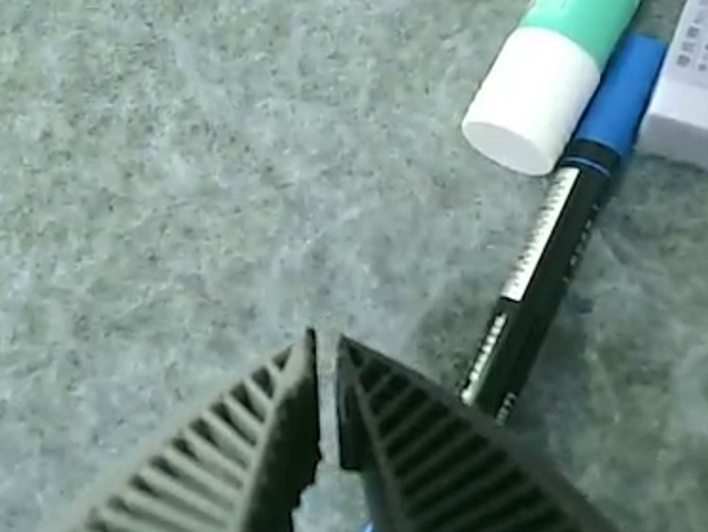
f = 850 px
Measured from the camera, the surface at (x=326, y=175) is 0.18m away.
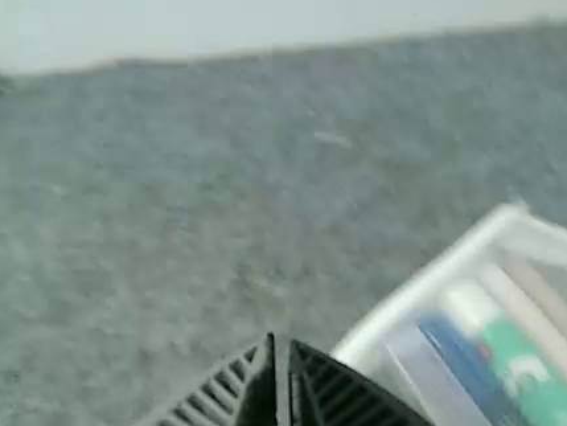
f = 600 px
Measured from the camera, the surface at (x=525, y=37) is 0.38m away.
